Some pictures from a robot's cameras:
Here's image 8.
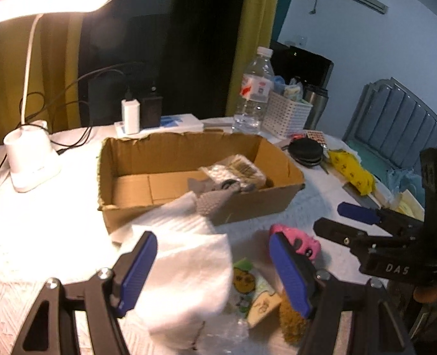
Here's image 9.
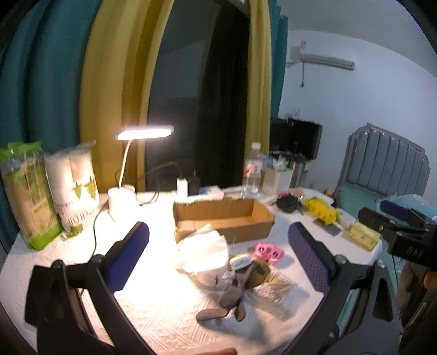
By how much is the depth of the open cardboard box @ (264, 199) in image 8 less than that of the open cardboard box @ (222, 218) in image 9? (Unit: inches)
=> 10.7
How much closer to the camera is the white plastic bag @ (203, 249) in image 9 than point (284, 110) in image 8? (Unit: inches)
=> 6.8
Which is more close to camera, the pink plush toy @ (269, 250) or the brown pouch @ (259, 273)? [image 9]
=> brown pouch
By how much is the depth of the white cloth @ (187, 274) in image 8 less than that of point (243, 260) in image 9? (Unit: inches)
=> 6.2
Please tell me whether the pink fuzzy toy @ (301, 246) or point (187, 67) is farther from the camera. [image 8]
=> point (187, 67)
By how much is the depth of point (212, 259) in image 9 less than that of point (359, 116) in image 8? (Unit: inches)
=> 52.2
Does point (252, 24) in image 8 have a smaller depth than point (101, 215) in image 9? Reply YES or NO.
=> NO.
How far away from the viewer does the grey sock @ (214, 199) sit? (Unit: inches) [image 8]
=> 6.8
